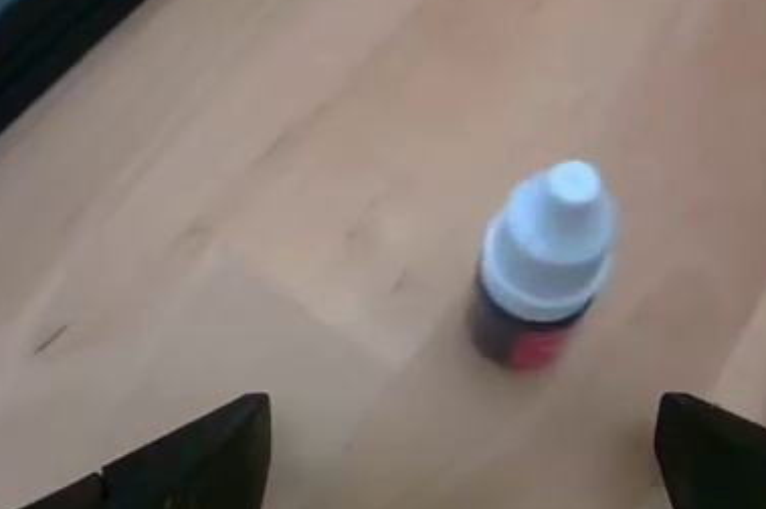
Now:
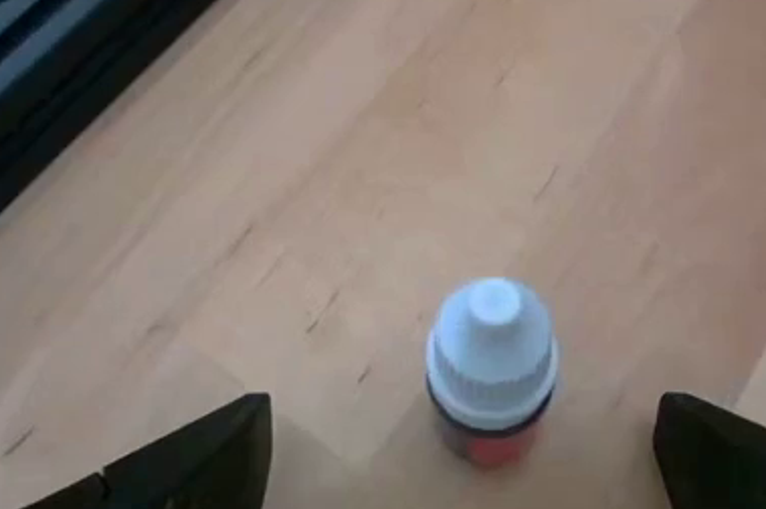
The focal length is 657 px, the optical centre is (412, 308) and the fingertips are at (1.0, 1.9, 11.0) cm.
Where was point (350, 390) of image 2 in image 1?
[386, 297]
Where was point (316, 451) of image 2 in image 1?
[351, 353]
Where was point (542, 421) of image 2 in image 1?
[581, 323]
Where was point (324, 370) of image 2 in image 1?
[360, 276]
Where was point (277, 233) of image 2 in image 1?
[310, 146]
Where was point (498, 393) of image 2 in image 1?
[554, 279]
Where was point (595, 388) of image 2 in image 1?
[621, 301]
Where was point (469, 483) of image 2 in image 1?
[498, 391]
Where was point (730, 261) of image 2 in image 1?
[746, 192]
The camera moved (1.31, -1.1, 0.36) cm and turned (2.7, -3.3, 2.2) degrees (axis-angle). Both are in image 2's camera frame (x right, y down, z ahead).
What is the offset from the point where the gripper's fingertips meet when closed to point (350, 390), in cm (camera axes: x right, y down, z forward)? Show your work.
Same point in image 1: (386, 297)
Lens distortion: small
Corrected for the turn = (386, 297) rotated by (-2.7, 3.3, -2.2) degrees = (424, 328)
Parallax in x = 424 - 350 = 74 px
Pixels from centre = 424 - 412 = 12 px
Depth = (focal length * move right - pixels from centre * move ahead) / parallax = (657 * 1.31 - 12 * 0.36) / 74 = (860.67 - 4.32) / 74 = 856.35 / 74 = 11.6 cm
Right of the camera = (x - centre x) * depth / focal length = (350 - 412) * 11.6 / 657 = -1.1 cm
Down from the camera = (y - centre y) * depth / focal length = (390 - 308) * 11.6 / 657 = 1.4 cm
Offset = (right, down, depth) - fingertips = (-1.1, 1.4, 11.6) - (1.0, 1.9, 11.0) = (-2.1, -0.5, 0.6) cm
Between the fingers? maybe
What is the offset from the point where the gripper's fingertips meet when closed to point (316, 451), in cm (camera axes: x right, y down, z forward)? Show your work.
Same point in image 1: (351, 353)
Lens distortion: small
Corrected for the turn = (351, 353) rotated by (-2.7, 3.3, -2.2) degrees = (391, 386)
Parallax in x = 391 - 316 = 75 px
Pixels from centre = 391 - 412 = -21 px
Depth = (focal length * move right - pixels from centre * move ahead) / parallax = (657 * 1.31 - (-21) * 0.36) / 75 = (860.67 - (-7.56)) / 75 = 868.23 / 75 = 11.6 cm
Right of the camera = (x - centre x) * depth / focal length = (316 - 412) * 11.6 / 657 = -1.7 cm
Down from the camera = (y - centre y) * depth / focal length = (451 - 308) * 11.6 / 657 = 2.5 cm
Offset = (right, down, depth) - fingertips = (-1.7, 2.5, 11.6) - (1.0, 1.9, 11.0) = (-2.7, 0.6, 0.6) cm
Between the fingers? maybe
